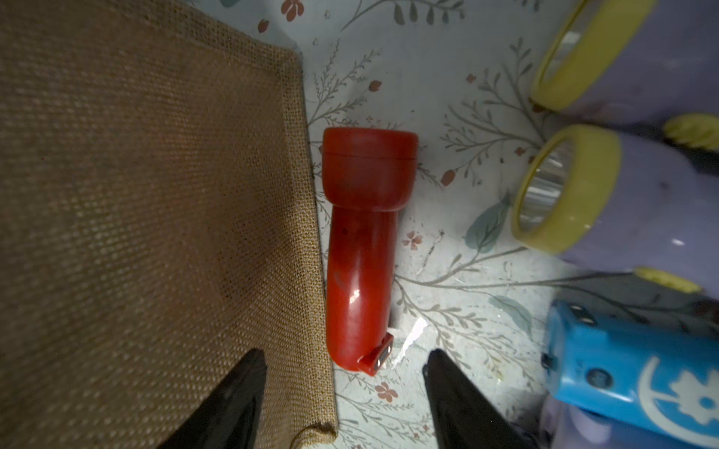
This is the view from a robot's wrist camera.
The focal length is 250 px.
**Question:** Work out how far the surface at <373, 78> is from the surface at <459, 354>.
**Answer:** 6.1 inches

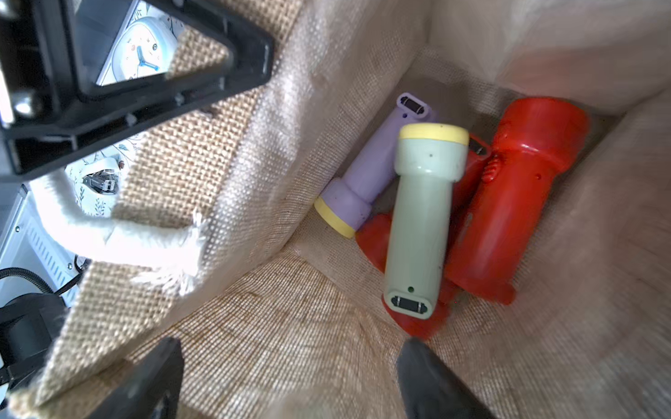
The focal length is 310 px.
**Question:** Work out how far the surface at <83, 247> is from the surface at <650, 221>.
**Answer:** 8.5 inches

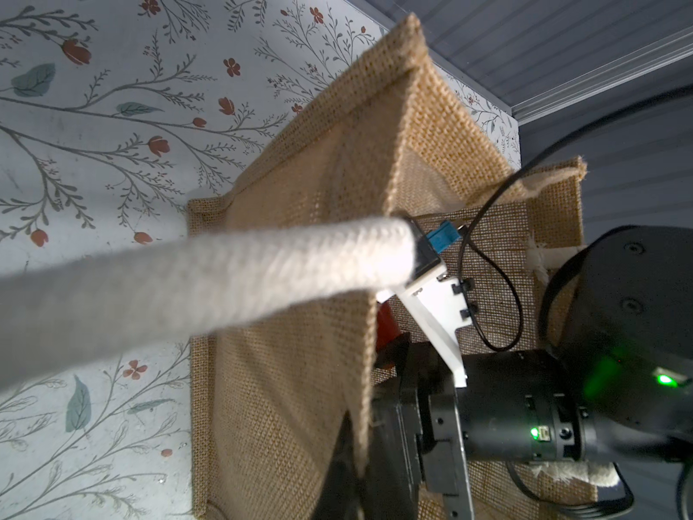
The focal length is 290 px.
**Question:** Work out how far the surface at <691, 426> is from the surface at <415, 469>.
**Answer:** 4.6 inches

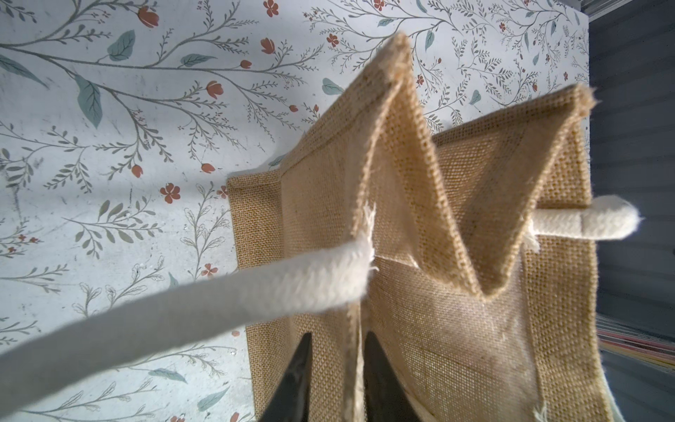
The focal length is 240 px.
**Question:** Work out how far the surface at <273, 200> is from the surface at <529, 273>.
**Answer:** 8.1 inches

